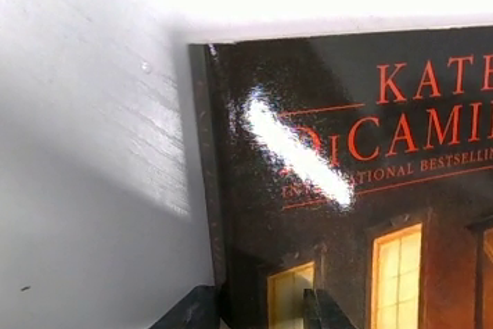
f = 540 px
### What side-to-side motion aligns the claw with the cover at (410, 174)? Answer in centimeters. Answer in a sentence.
The left/right gap between the gripper fingers and the cover at (410, 174) measures 4.0 cm to the right.

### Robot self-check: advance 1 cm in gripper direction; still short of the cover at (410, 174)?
Yes.

